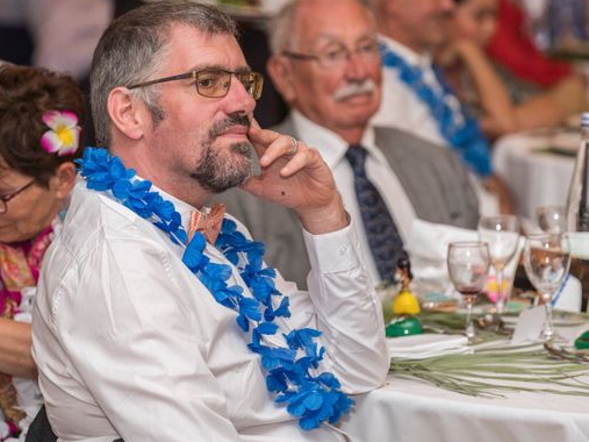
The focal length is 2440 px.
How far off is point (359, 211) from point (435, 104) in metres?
2.24

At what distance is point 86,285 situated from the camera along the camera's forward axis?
3871mm

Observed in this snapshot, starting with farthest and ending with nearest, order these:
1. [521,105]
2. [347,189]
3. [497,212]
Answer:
1. [521,105]
2. [497,212]
3. [347,189]

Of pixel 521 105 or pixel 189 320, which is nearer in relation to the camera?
pixel 189 320

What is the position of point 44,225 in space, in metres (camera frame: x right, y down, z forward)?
(-0.53, 0.01, 5.16)

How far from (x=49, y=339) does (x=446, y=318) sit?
1.26m

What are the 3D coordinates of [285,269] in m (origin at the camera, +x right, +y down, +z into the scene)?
(-0.02, 0.13, 6.52)

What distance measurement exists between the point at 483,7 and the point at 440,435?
8283mm

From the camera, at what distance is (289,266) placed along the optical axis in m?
6.56

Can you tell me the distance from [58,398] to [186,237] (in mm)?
373

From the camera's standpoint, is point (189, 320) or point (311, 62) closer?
point (189, 320)

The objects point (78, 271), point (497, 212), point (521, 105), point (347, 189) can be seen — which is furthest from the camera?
point (521, 105)

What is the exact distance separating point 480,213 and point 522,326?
2853 mm

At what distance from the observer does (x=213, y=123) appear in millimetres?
4248

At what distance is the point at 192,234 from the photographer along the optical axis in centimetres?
428

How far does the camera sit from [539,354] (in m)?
4.57

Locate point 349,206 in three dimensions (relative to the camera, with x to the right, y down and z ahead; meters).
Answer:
(0.15, -0.04, 6.87)

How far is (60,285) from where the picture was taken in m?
3.93

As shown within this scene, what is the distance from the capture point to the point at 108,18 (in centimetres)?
1122

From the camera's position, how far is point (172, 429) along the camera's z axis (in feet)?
12.1

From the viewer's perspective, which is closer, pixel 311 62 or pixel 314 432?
pixel 314 432

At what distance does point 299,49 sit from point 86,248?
10.5ft

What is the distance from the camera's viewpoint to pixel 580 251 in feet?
16.9
